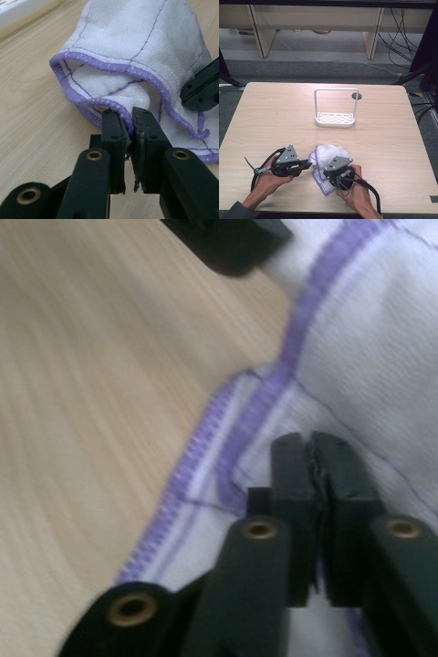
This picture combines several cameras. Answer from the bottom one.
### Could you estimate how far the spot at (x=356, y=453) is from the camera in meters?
0.089 meters

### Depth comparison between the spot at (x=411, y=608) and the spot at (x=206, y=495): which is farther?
the spot at (x=206, y=495)

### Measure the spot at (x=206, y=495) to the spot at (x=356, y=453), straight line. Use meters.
0.055 meters

